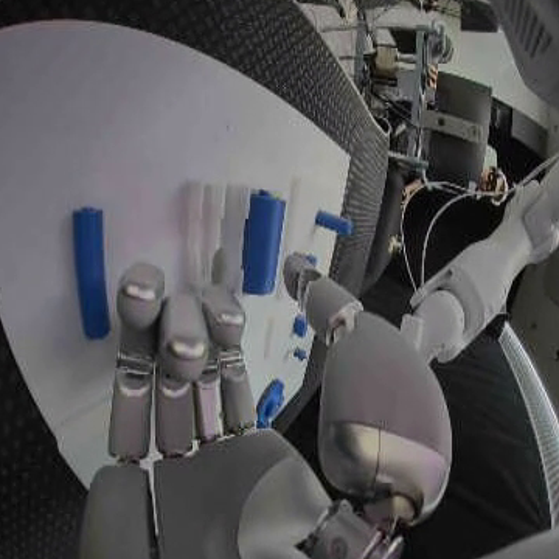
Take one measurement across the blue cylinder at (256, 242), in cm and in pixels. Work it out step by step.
Actual size ≈ 2.4 cm
Edge pixels: (244, 241), (278, 245)
Size in pixels = √((278 - 244)² + (245 - 241)²) = 34 px
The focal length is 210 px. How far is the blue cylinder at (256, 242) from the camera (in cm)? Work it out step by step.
Depth = focal length × actual size / size in pixels = 210 × 2.4 / 34 = 14.8 cm
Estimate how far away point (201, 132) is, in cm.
10.4
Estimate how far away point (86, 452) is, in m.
0.10
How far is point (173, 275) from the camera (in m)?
0.12
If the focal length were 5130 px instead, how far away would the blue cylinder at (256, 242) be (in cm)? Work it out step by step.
Depth = focal length × actual size / size in pixels = 5130 × 2.4 / 34 = 362.1 cm
